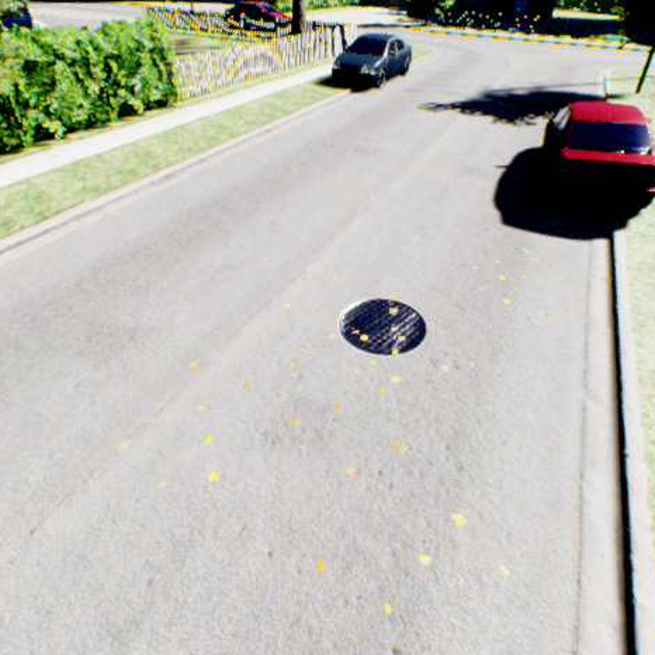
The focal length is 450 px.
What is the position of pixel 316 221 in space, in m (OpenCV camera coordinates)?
(-0.18, -1.96, 8.09)

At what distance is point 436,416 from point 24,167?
9953 millimetres

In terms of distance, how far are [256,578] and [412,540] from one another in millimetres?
1251

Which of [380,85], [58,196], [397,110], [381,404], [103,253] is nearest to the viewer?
[381,404]

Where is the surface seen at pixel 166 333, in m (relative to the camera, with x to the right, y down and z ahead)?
(-1.98, 0.05, 5.75)

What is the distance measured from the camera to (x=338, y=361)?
5.35m

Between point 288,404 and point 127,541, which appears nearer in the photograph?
point 127,541

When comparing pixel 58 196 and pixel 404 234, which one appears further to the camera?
pixel 58 196

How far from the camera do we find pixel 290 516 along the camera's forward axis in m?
3.96

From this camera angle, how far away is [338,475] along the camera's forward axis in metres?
4.24

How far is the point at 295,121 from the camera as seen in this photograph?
43.0 feet

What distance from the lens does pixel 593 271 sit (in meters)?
6.86

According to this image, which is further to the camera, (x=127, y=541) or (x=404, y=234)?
(x=404, y=234)

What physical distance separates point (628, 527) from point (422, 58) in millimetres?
24437

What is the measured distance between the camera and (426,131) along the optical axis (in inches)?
492

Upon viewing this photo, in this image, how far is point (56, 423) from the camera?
473 cm

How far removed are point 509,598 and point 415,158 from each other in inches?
379

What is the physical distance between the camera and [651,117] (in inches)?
547

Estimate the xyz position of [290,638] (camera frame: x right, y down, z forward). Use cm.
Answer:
(-24, 213, 332)

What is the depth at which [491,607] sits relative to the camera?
11.2 feet

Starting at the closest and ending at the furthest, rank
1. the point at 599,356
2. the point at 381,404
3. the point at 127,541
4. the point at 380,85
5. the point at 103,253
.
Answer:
the point at 127,541
the point at 381,404
the point at 599,356
the point at 103,253
the point at 380,85

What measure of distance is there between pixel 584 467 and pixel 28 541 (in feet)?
15.8

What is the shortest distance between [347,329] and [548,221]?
5.07 meters
